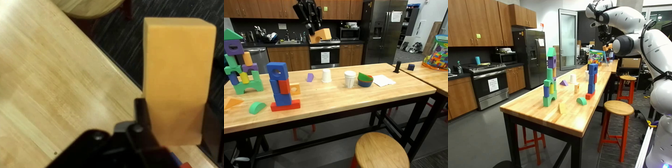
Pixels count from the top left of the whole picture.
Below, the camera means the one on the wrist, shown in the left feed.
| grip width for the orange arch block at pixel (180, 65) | 0.04 metres |
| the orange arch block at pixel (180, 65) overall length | 0.08 metres |
